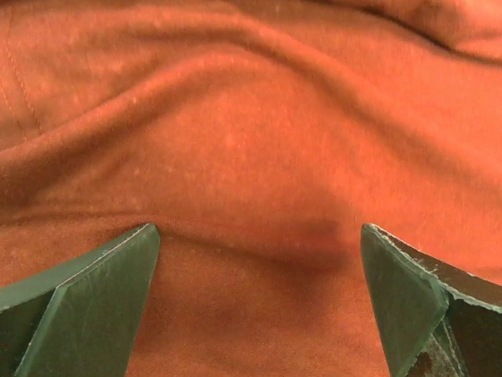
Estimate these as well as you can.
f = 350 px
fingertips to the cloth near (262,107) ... 5.7 centimetres.
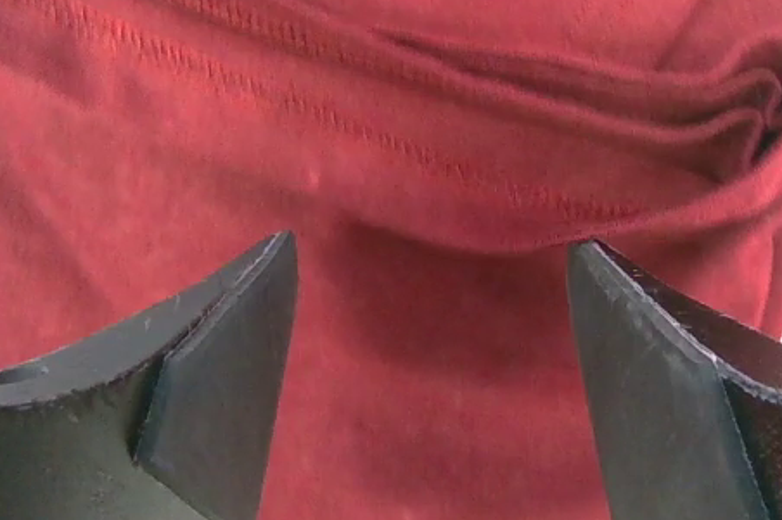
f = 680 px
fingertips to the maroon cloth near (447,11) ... 5.3 centimetres.
